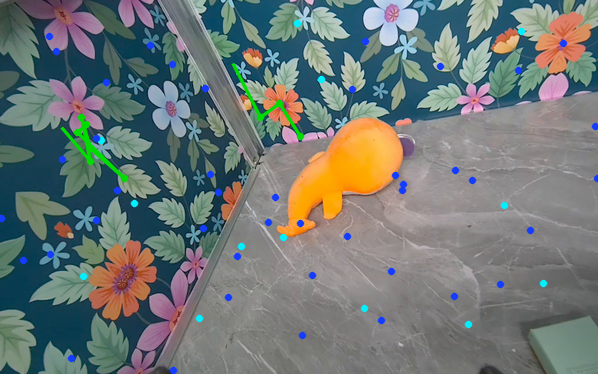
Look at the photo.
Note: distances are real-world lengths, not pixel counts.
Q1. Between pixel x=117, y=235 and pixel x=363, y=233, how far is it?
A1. 34.9 cm

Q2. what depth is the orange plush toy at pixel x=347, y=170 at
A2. 45.8 cm

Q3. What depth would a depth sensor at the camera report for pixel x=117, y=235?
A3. 46.3 cm

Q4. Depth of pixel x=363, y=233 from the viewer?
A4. 44.0 cm

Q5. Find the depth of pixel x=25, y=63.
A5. 40.3 cm

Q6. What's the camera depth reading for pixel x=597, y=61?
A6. 45.1 cm

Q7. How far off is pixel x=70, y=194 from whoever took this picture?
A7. 42.0 cm

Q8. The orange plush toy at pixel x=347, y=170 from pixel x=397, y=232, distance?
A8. 11.2 cm

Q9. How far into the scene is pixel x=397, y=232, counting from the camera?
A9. 41.8 cm

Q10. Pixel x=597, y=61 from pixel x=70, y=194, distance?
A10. 77.9 cm

